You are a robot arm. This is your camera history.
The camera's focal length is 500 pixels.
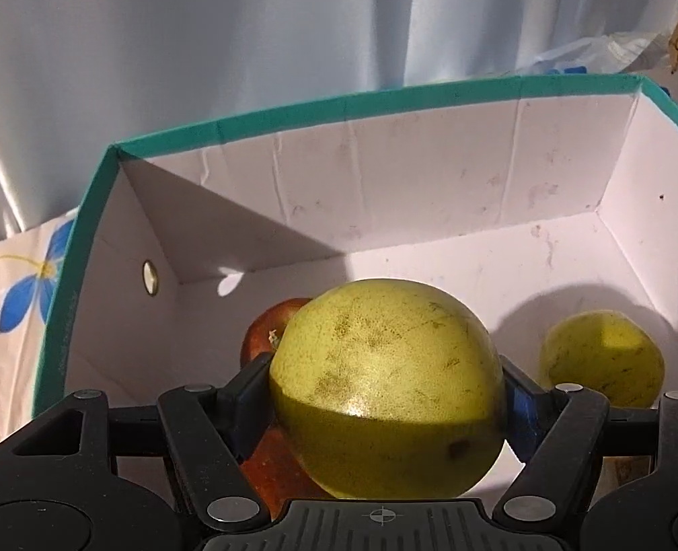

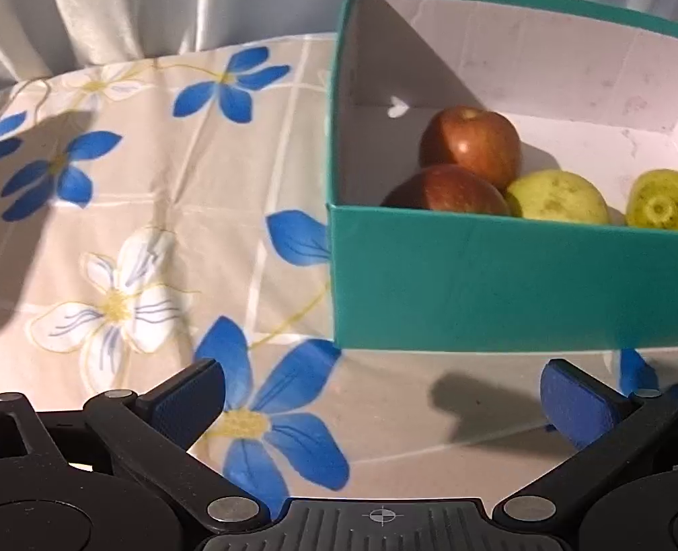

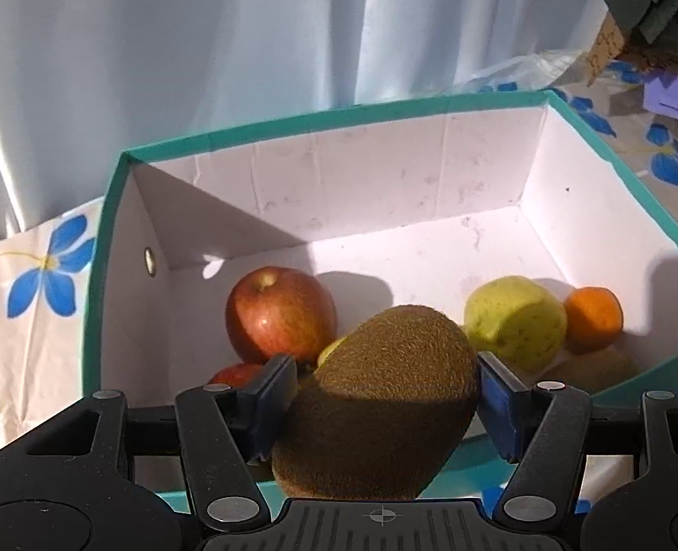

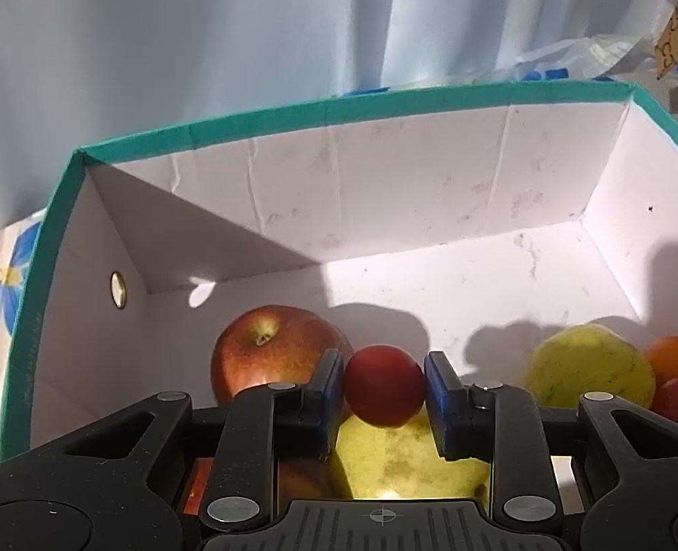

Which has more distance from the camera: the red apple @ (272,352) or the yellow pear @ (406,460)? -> Between the yellow pear @ (406,460) and the red apple @ (272,352), the object deeper in the scene is the red apple.
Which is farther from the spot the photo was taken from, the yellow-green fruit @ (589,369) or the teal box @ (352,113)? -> Between the yellow-green fruit @ (589,369) and the teal box @ (352,113), the more distant from the lens is the teal box.
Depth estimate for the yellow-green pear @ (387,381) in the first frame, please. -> Measured from the camera, the yellow-green pear @ (387,381) in the first frame is 10.3 centimetres away.
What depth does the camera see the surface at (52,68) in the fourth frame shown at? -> Looking through the camera, the surface at (52,68) in the fourth frame shown is about 26.3 centimetres away.
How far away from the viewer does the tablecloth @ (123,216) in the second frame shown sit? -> The photo places the tablecloth @ (123,216) in the second frame shown at a depth of 30.8 centimetres.
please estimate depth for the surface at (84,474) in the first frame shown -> The z-distance from the camera to the surface at (84,474) in the first frame shown is 6.8 centimetres.
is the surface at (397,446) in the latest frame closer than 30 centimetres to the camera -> Yes
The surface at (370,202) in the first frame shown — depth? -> Looking through the camera, the surface at (370,202) in the first frame shown is about 27.3 centimetres away.
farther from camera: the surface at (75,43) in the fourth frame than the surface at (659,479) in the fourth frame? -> Yes
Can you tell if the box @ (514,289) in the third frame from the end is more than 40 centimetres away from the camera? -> No
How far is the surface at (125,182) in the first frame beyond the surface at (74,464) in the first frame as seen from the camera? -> The surface at (125,182) in the first frame sits deeper in the scene than the surface at (74,464) in the first frame, by 16.0 centimetres.
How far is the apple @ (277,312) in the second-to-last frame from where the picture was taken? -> The distance from the camera to the apple @ (277,312) in the second-to-last frame is 26.2 centimetres.
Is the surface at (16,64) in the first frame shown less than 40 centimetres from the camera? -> Yes
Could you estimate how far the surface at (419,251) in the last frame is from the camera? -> From where the picture was taken, the surface at (419,251) in the last frame is about 29.3 centimetres away.
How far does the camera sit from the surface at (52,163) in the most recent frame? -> Seen from the camera, the surface at (52,163) in the most recent frame lies at a depth of 31.4 centimetres.
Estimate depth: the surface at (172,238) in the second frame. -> The surface at (172,238) in the second frame is at a depth of 29.8 centimetres.
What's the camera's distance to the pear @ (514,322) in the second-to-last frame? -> The camera depth at the pear @ (514,322) in the second-to-last frame is 25.0 centimetres.
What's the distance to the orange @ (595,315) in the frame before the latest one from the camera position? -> From the look of it, the orange @ (595,315) in the frame before the latest one is 27.3 centimetres from the camera.
